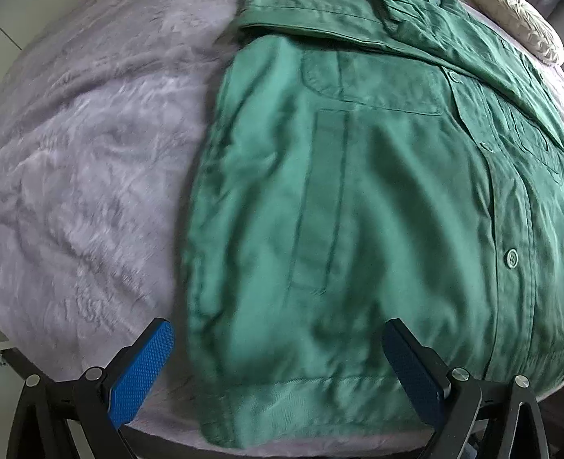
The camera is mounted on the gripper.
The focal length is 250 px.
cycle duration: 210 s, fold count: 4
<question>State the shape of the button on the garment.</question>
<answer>Round</answer>
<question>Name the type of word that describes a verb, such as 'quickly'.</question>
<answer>An adverb</answer>
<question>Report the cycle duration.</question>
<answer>210 s</answer>
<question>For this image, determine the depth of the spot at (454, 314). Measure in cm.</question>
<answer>Judging by eye, the spot at (454, 314) is 11.8 centimeters from the camera.</answer>
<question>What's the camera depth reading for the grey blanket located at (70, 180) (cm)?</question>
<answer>The distance from the camera to the grey blanket located at (70, 180) is 17.0 centimeters.</answer>
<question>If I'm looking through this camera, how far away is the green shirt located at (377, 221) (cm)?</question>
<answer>The depth of the green shirt located at (377, 221) is 14.2 centimeters.</answer>
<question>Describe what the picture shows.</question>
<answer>A green button-up garment lies spread out on a wrinkled grey cloth, with black gripper fingers with blue parts at the bottom edge of the view.</answer>
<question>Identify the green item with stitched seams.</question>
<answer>It is a button-up shirt.</answer>
